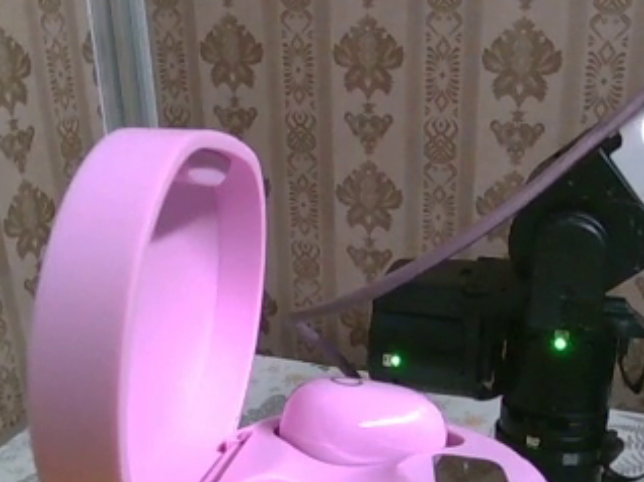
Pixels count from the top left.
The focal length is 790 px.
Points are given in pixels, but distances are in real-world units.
Operator: distance the point at (x=361, y=35) and the point at (x=551, y=335)
Answer in a sentence.
Robot: As the crow flies, the point at (x=361, y=35) to the point at (x=551, y=335) is 431 mm.
Operator: How far into the scene is the point at (x=296, y=274), counting from the camera? Answer in a sentence.
Robot: In this image, the depth of the point at (x=296, y=274) is roughly 843 mm.
Operator: Distance of the point at (x=551, y=335) from camera < 900 mm? (yes/no)
Robot: yes
